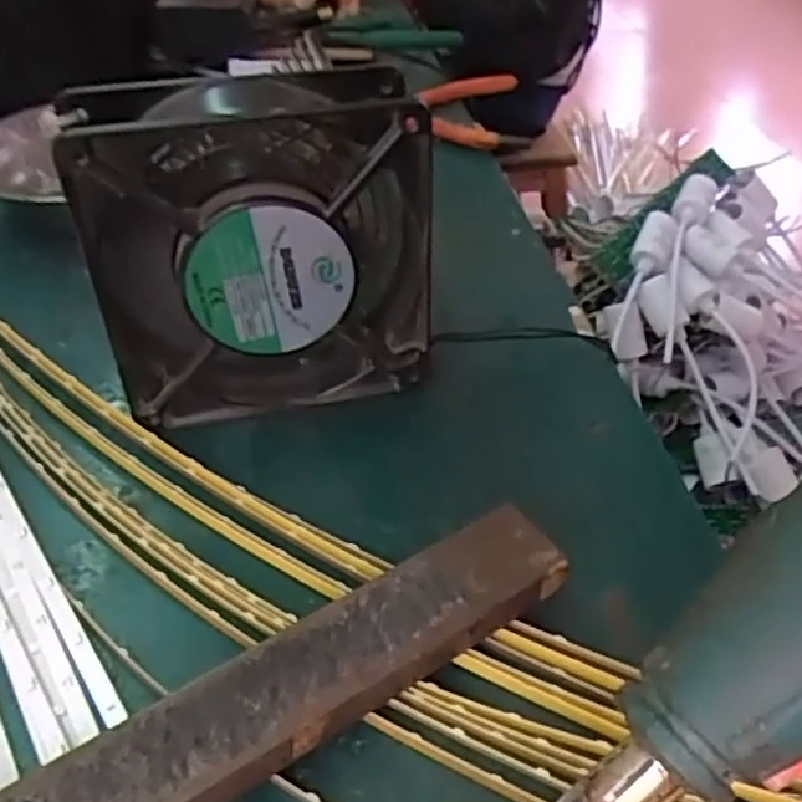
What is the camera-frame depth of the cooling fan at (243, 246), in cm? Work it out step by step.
Edge pixels: (53, 160), (433, 160)
Actual size across the view ~ 14.2 cm
Size in pixels = 433 - 53 = 380 px
Focal length ~ 830 px
Depth = focal length * actual size / size in pixels = 830 * 14.2 / 380 = 31.0 cm
